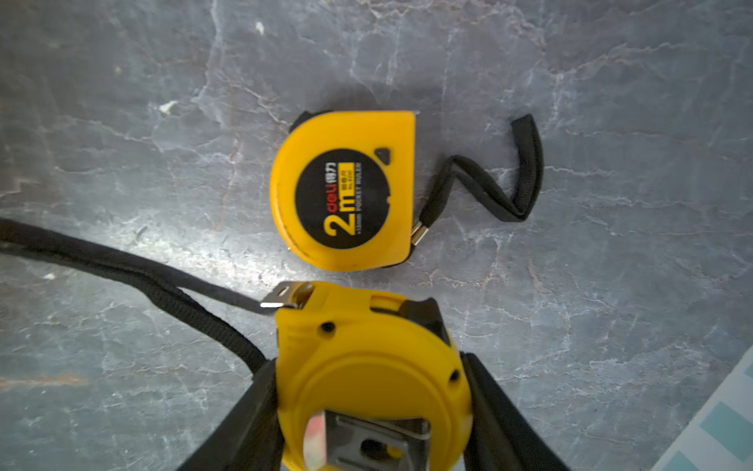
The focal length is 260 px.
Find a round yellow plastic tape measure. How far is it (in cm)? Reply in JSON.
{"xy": [341, 182], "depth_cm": 9.7}
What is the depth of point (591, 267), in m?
0.151
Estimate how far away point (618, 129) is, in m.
0.129
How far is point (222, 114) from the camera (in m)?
0.110
